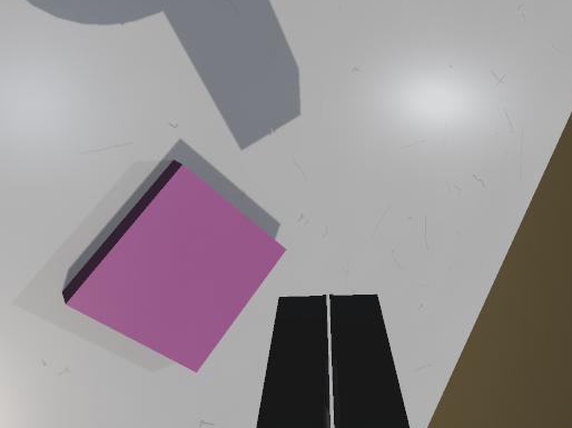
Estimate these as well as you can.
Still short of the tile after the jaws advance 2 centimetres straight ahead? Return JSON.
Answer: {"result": true}
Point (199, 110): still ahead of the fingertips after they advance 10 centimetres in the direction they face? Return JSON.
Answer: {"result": false}
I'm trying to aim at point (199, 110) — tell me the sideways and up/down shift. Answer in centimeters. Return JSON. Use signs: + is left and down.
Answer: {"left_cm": 4.4, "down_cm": -5.0}
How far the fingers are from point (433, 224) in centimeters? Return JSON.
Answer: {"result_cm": 13.0}
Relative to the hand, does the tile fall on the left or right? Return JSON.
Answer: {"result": "left"}
